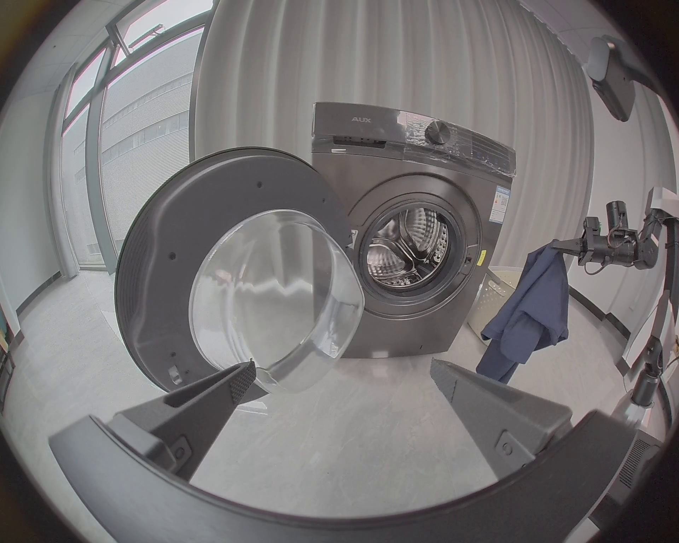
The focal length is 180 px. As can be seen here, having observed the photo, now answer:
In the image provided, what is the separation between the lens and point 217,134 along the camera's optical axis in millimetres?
693

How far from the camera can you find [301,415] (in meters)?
0.50

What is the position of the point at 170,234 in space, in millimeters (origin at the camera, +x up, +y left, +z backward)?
(35, 163, -138)

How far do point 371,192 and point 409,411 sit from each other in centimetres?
70.5

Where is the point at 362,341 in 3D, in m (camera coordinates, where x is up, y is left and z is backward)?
(-0.261, -0.088, -0.655)

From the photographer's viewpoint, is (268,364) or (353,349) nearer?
(268,364)

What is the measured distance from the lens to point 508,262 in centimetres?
117.3

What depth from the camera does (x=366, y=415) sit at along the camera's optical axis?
50.9 centimetres

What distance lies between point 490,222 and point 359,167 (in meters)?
0.43

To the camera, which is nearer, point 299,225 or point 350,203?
point 299,225

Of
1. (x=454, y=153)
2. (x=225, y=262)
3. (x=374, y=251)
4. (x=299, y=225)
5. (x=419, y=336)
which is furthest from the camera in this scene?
(x=374, y=251)

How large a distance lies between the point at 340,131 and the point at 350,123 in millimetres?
30

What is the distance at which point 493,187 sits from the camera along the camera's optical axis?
0.40 meters

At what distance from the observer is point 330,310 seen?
0.36m

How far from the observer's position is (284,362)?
13.14 inches

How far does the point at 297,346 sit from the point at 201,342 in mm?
190

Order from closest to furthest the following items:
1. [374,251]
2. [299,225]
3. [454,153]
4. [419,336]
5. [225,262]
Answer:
[225,262], [299,225], [454,153], [419,336], [374,251]

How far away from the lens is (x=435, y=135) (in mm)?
337

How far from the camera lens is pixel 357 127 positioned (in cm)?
34.2

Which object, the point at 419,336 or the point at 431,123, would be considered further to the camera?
the point at 419,336

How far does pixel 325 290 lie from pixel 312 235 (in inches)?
4.24

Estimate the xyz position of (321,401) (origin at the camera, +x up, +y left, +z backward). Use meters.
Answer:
(-0.450, 0.061, -0.552)

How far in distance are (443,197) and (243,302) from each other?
51.7 cm
